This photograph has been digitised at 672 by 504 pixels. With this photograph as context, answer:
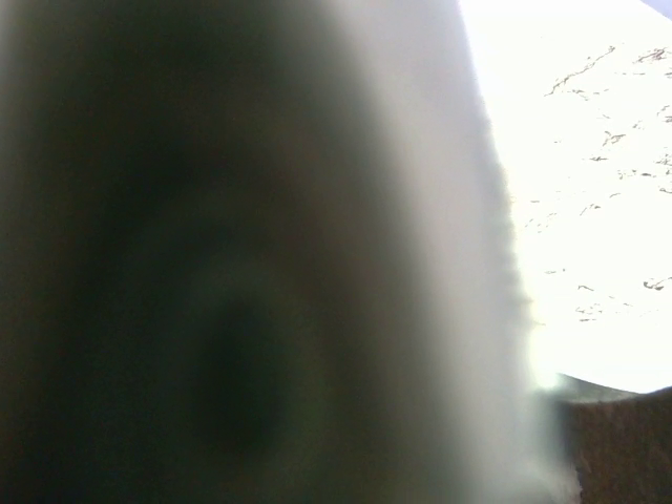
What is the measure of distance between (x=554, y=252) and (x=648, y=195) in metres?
0.071

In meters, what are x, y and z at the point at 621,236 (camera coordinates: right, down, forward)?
(0.167, -0.011, 0.241)

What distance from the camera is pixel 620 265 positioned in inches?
9.14

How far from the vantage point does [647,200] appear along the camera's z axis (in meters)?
0.250

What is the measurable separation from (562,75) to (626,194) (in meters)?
0.122

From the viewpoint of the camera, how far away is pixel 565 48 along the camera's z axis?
33.3 centimetres

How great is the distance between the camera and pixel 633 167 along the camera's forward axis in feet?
0.864

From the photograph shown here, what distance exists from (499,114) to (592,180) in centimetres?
8.5

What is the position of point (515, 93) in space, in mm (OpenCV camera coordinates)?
(137, -125, 318)

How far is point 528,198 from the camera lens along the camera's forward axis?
0.875 feet

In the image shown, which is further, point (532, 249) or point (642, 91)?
point (642, 91)

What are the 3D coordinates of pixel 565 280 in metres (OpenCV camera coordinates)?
(0.129, 0.015, 0.234)

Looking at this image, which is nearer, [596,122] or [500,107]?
[596,122]

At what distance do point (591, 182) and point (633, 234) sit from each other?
4.4cm

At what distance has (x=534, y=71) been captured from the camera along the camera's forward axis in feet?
1.069

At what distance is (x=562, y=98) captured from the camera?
12.06 inches

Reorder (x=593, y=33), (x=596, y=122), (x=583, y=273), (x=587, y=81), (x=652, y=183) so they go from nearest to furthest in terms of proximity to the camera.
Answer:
(x=583, y=273) < (x=652, y=183) < (x=596, y=122) < (x=587, y=81) < (x=593, y=33)

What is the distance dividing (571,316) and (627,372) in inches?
1.42

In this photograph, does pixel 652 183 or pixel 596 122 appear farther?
pixel 596 122

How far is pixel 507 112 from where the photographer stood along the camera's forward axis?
309 millimetres

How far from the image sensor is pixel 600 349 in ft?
0.695

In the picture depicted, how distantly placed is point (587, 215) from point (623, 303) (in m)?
0.060

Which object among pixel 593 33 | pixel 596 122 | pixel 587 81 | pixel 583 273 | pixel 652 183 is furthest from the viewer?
pixel 593 33
